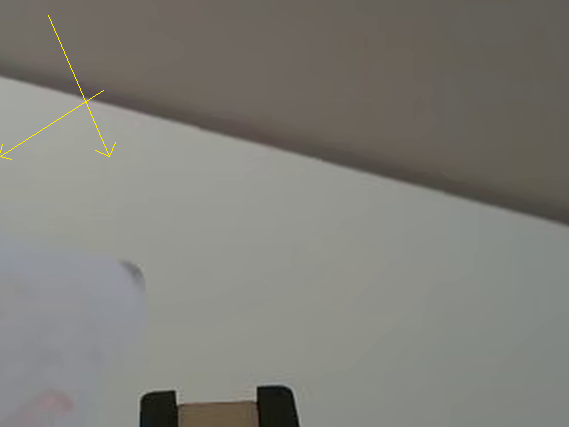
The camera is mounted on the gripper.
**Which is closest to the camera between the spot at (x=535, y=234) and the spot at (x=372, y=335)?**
spot at (x=372, y=335)

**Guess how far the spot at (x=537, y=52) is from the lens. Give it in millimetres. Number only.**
333

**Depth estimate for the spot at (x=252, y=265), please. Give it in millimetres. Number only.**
320

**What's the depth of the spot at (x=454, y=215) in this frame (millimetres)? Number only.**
356

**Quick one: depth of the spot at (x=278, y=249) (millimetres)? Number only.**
327

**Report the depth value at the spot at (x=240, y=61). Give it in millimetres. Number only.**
372

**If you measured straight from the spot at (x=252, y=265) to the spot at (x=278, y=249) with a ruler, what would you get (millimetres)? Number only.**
15

